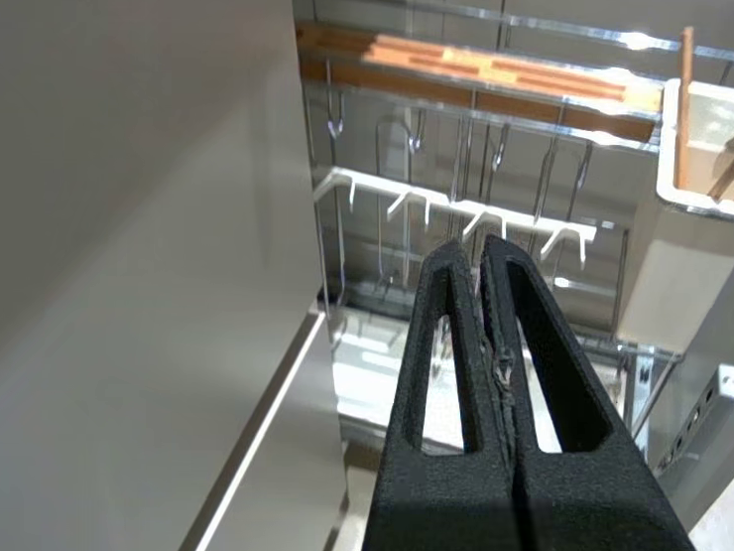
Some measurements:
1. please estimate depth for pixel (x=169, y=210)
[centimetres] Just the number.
29.6
